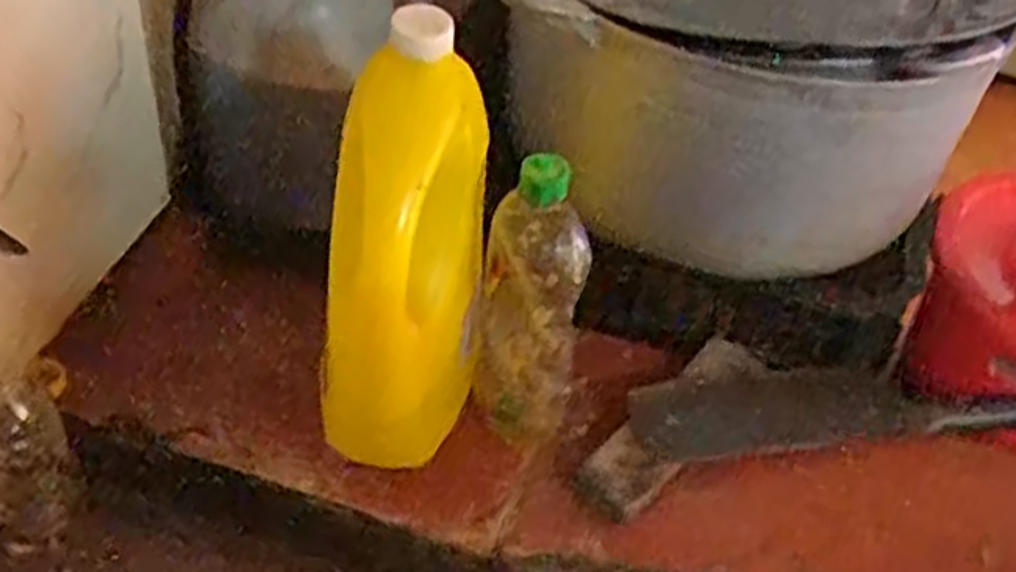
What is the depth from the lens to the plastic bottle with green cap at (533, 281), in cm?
73.6
